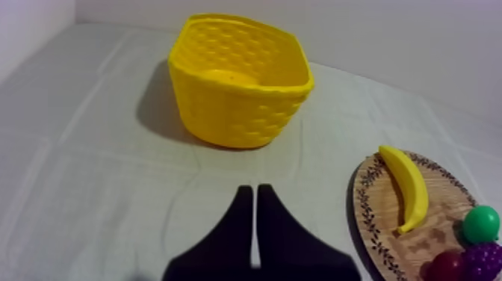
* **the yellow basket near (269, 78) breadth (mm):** 172
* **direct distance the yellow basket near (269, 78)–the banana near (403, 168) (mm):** 284
